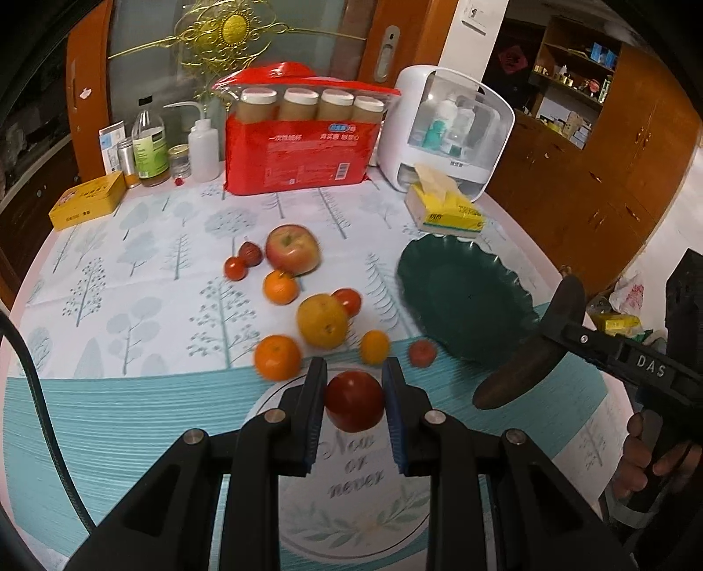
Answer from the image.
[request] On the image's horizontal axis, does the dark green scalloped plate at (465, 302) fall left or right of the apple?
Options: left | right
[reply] right
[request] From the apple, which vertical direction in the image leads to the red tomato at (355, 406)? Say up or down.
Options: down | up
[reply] down
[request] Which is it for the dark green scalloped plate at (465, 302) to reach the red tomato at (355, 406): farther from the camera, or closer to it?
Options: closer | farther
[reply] closer
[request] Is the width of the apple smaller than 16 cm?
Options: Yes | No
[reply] Yes
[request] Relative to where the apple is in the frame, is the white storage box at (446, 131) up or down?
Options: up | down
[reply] up
